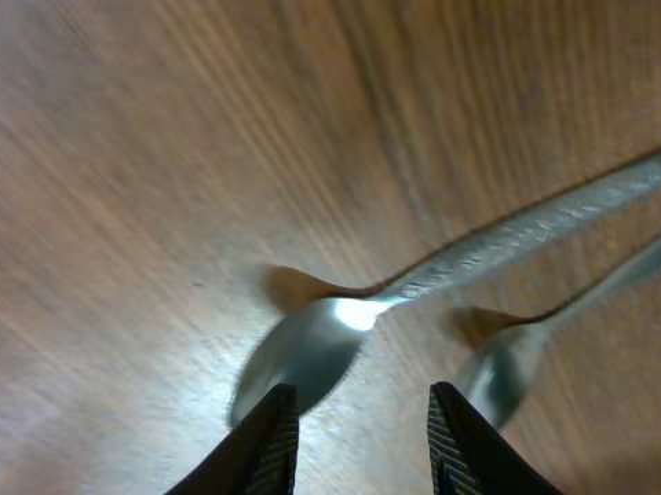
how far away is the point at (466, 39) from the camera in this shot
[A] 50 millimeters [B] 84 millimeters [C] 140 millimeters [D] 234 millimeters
[B]
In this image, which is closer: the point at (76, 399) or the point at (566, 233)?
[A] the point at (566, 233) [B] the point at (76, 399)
[A]
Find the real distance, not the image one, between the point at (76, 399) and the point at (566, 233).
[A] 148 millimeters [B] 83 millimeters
[A]
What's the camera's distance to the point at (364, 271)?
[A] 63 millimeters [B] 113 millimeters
[B]
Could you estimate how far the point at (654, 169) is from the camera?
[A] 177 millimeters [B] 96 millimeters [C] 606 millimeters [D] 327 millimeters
[B]
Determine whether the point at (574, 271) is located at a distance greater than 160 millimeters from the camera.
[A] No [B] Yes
[A]
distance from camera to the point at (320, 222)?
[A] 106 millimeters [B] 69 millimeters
[A]
